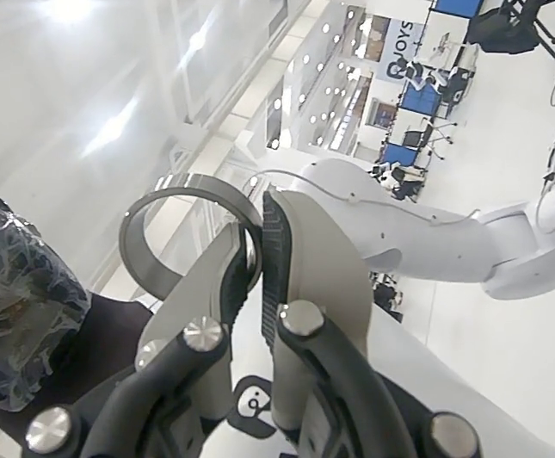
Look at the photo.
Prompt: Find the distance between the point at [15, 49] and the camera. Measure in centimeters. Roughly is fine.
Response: ~261 cm

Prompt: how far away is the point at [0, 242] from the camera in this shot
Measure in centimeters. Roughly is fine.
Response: ~28 cm

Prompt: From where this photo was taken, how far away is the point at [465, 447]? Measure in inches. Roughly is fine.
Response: ~3 in

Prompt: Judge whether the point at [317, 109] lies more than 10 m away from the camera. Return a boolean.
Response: False

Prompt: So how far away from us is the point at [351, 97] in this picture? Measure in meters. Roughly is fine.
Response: ~5.42 m

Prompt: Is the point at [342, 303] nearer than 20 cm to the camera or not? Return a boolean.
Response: True

